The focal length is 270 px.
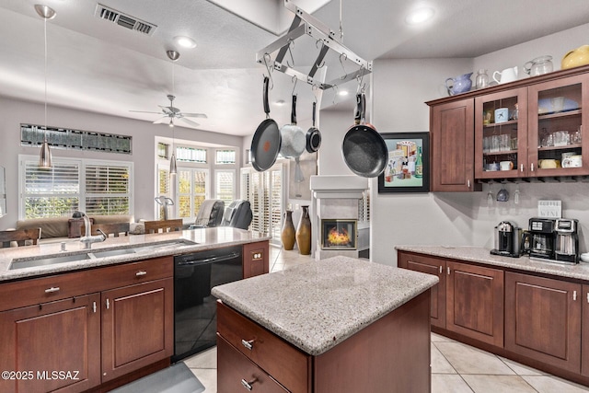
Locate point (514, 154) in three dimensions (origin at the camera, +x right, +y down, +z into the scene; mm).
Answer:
(1940, -373, 2396)

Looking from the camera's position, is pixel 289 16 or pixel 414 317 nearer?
pixel 414 317

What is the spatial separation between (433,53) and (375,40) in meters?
0.70

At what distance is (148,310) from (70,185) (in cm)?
480

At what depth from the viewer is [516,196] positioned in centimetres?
260

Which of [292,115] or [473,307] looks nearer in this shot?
[292,115]

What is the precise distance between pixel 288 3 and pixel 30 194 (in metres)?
6.20

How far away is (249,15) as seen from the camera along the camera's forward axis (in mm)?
2240

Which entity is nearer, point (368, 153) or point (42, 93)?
point (368, 153)

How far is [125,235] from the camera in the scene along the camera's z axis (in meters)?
2.76

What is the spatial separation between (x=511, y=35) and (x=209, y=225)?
18.5 ft

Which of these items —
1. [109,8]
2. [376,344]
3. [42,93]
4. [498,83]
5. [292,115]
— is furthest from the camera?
[42,93]

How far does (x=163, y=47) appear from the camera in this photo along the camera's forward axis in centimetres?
280

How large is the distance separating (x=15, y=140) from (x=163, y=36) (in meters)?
4.37

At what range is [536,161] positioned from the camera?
2.25 meters

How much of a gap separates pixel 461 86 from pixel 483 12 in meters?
0.65

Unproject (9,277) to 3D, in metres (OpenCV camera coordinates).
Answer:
(-1.60, 0.45, 1.53)

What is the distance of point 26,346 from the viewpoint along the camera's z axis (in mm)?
1599

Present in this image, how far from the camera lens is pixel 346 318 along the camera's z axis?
104cm

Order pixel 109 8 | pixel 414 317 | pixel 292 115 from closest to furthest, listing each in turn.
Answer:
1. pixel 414 317
2. pixel 292 115
3. pixel 109 8

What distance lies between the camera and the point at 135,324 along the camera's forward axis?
6.55 feet

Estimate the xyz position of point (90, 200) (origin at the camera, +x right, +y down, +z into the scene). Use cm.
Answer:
(-421, 8, 562)

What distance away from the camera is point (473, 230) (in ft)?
9.41
